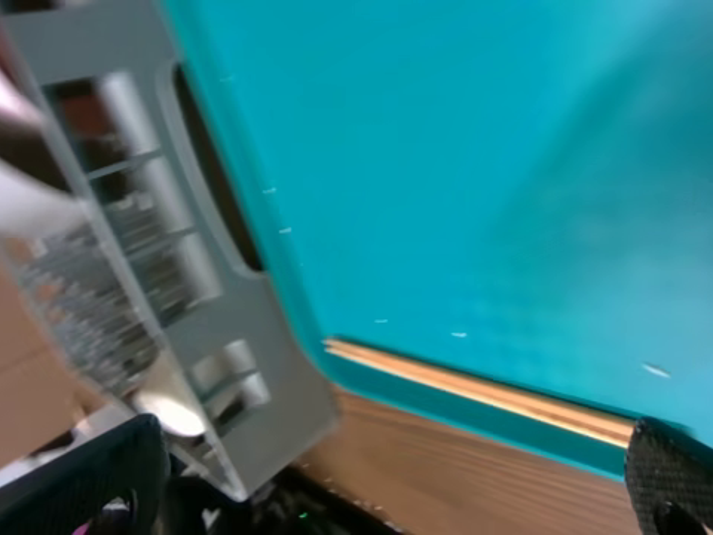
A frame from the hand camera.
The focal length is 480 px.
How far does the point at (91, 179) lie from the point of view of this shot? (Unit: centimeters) Its depth is about 28.9 centimeters.
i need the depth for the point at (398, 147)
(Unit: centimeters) The depth is 24.1 centimeters.
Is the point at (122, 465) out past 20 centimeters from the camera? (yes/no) No.
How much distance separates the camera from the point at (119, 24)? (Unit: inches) 11.3 inches.
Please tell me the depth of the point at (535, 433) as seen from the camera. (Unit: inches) It's about 10.1 inches away.
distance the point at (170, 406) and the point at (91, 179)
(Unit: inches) Estimated: 6.7 inches.
